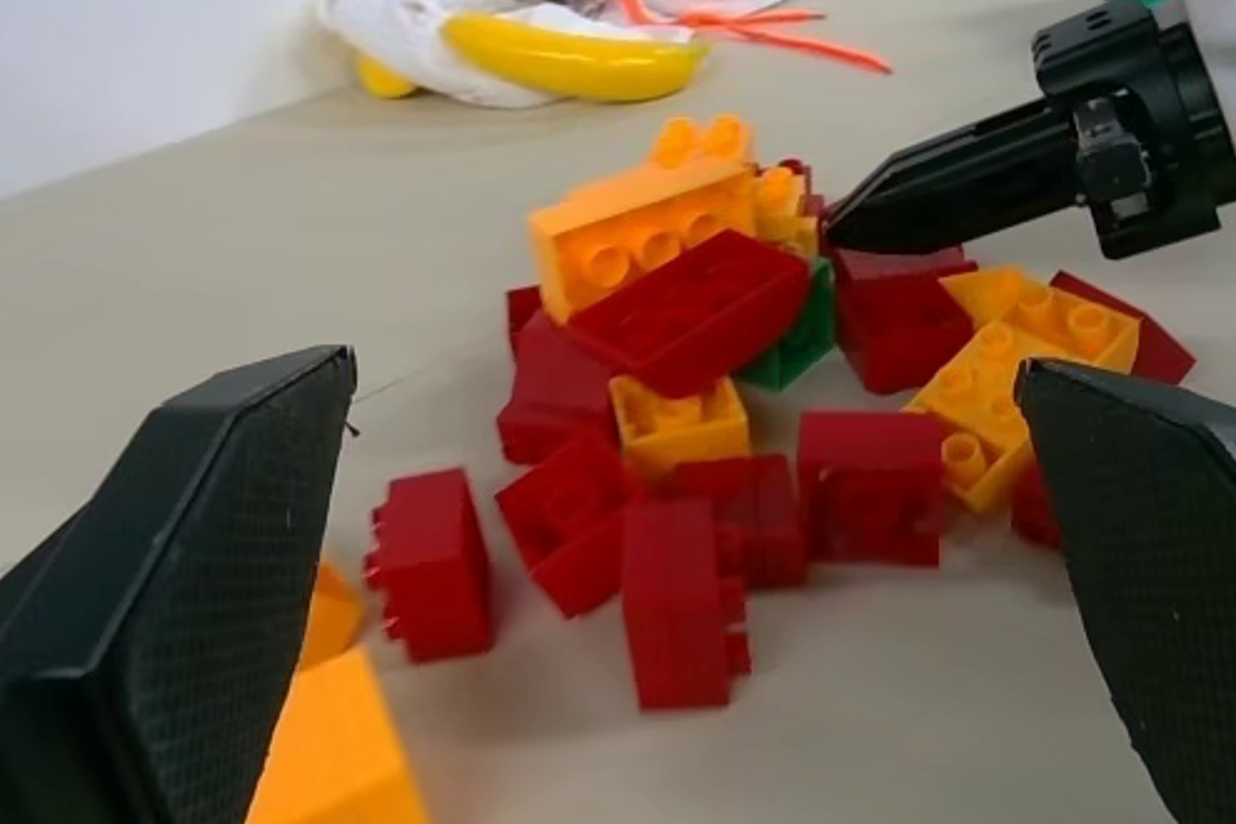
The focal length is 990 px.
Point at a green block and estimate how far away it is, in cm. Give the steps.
Pixel: (810, 335)
Edges: (765, 385), (833, 290)
Size in pixels = √((833 - 765)² + (385 - 290)²) = 117 px
Real size ≈ 3.5 cm
Depth = focal length · real size / size in pixels = 990 · 3.5 / 117 = 29.6 cm
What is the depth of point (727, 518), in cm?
23.2
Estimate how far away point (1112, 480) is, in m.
0.085
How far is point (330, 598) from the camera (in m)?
0.239
